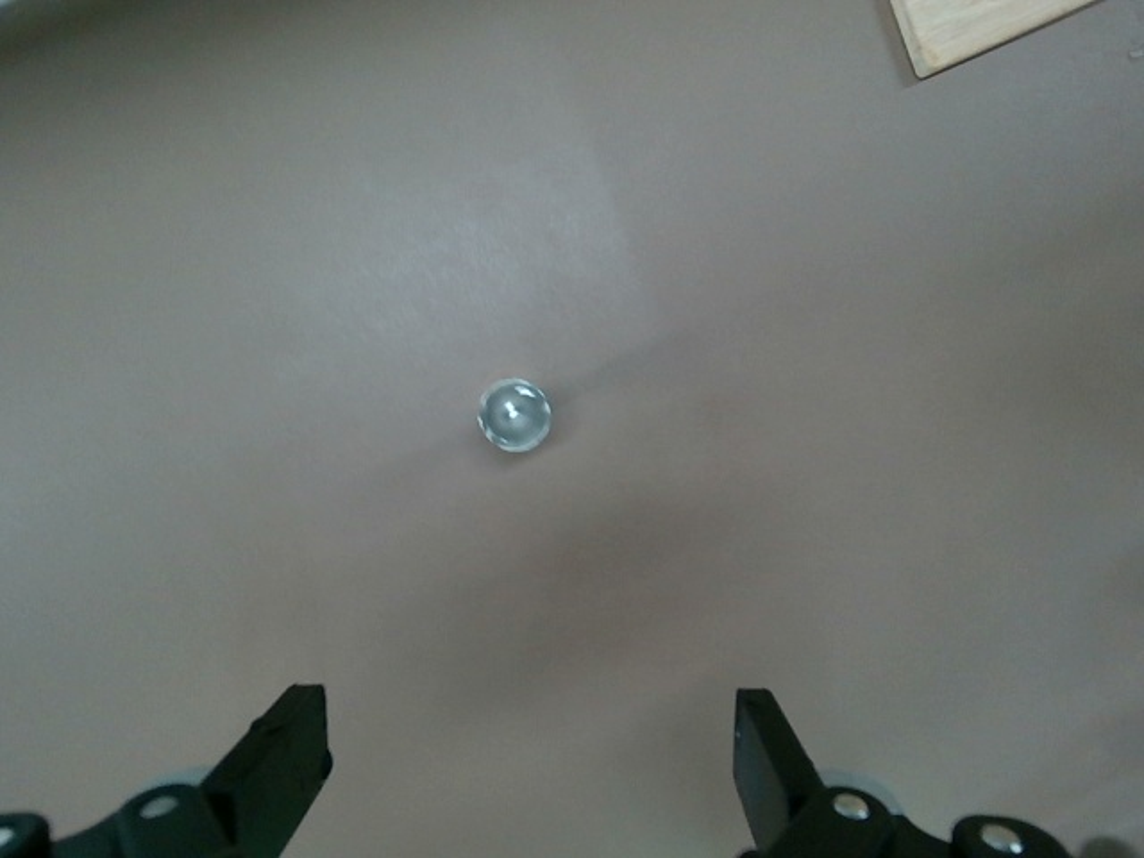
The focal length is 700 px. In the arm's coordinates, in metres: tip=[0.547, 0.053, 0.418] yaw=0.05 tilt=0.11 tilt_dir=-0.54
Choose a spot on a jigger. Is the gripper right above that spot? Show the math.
Jigger: at (515, 417)
Spot straight below the gripper: (519, 437)
Offset right in the image: about -0.002 m
Offset up in the image: about 0.017 m
Image right, in the arm's axes = (cos(yaw), sin(yaw)) = (cos(0.05), sin(0.05)) = (0.999, 0.050)
Image up, in the arm's axes = (-sin(yaw), cos(yaw)) = (-0.050, 0.999)
Move = offset right * image right + offset up * image up = -0.002 * (0.999, 0.050) + 0.017 * (-0.050, 0.999) = (-0.003, 0.017) m
Goal = tip + move = (0.547, 0.053) + (-0.003, 0.017) = (0.544, 0.070) m
Distance to move = sqrt((-0.003)^2 + 0.017^2) = 0.017 m
Lined up (within 0.02 m)? 0.017 < 0.02, so yes
